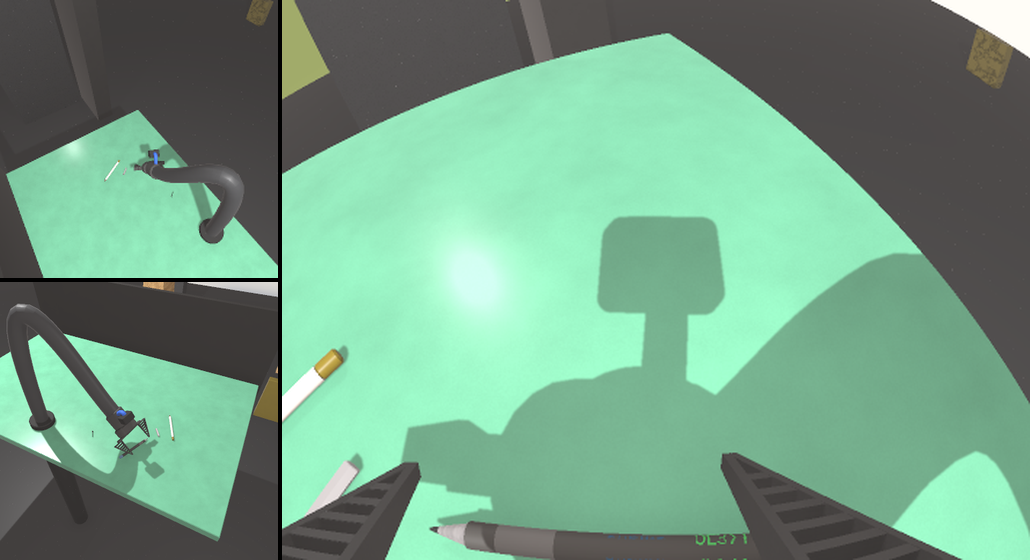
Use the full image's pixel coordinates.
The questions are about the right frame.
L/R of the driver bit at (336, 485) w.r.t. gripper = left
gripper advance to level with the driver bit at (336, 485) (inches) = 0.8
